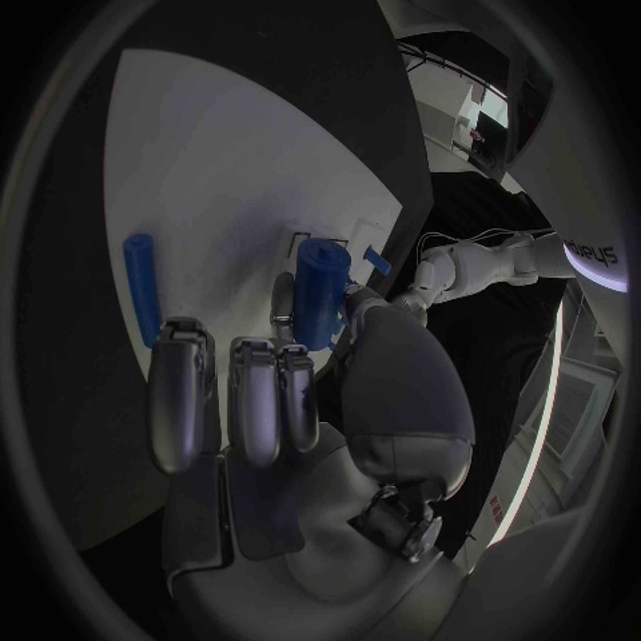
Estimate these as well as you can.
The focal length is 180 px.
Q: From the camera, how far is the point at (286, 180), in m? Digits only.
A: 0.108
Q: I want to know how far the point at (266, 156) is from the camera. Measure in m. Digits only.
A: 0.088
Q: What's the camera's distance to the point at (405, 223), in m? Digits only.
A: 0.371
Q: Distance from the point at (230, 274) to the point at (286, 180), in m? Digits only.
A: 0.064
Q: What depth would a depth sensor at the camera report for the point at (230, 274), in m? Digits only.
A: 0.115
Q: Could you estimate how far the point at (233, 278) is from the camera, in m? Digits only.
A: 0.119
